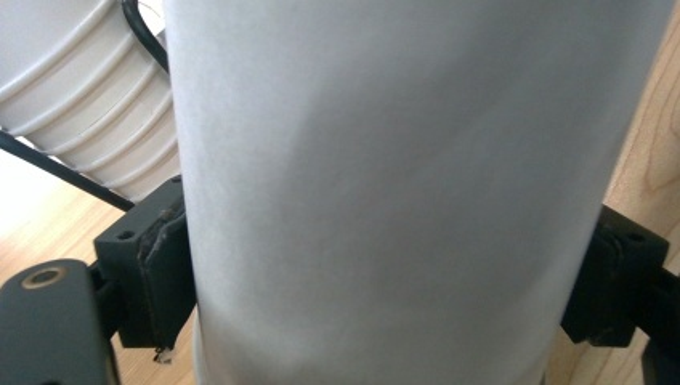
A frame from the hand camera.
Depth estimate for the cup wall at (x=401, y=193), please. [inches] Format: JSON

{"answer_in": 1.8}

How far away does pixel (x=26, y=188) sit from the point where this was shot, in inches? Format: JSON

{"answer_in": 18.0}

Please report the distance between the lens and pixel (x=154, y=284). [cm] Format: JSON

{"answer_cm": 7.0}

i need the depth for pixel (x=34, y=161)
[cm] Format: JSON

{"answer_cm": 16.3}

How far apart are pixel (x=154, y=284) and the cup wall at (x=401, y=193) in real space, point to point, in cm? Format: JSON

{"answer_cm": 5.5}

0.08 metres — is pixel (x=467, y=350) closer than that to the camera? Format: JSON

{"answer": true}

